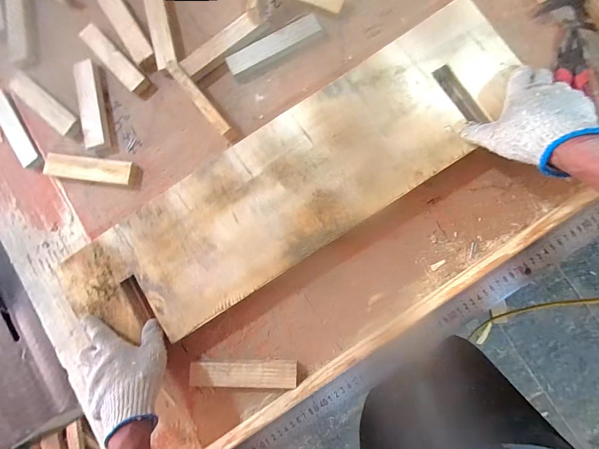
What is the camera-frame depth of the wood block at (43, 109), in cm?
52.4
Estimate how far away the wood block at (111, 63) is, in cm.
52.1
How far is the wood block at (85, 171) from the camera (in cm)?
50.6
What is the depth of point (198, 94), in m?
0.478
